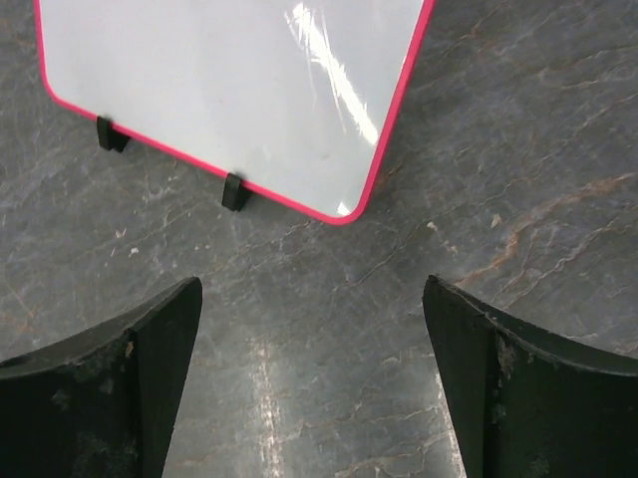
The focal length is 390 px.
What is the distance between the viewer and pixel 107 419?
8.1 centimetres

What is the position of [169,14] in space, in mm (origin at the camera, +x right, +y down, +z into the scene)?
(-113, -172, 295)

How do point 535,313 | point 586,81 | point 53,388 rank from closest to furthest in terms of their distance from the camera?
point 53,388, point 535,313, point 586,81

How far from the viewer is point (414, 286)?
0.301 meters

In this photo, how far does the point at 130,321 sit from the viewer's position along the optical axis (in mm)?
99

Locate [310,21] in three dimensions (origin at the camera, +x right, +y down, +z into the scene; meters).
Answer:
(-0.004, -0.142, 0.252)

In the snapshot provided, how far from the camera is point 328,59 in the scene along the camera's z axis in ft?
0.837

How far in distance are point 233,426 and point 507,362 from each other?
27.9cm

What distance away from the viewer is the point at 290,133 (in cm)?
28.5

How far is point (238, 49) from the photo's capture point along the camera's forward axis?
28.0 cm

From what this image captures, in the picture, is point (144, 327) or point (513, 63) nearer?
point (144, 327)

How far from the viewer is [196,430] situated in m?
0.316

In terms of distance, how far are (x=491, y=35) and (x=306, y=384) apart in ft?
1.073

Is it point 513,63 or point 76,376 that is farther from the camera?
point 513,63

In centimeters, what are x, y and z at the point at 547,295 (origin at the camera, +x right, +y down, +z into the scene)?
(16.7, 4.0, 28.0)

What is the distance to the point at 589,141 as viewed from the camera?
0.293 m

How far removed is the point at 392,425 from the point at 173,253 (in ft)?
0.762

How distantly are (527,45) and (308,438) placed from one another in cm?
36.2

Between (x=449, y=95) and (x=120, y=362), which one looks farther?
(x=449, y=95)

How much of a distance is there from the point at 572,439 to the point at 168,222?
13.69 inches

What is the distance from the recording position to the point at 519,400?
0.264ft

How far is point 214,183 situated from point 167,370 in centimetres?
26.2

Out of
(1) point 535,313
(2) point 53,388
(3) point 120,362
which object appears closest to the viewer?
(2) point 53,388
